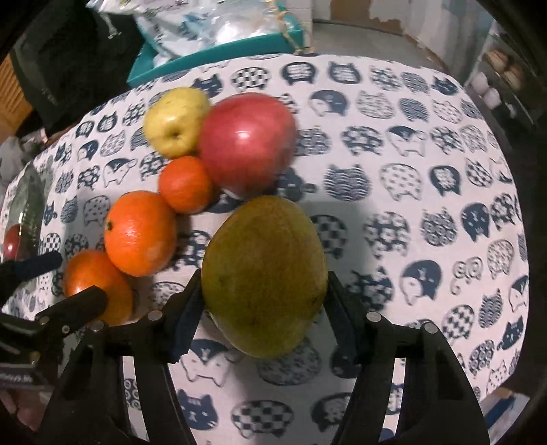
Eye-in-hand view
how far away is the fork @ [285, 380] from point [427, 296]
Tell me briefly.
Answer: I can't see the fork here.
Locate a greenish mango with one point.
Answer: [265, 270]
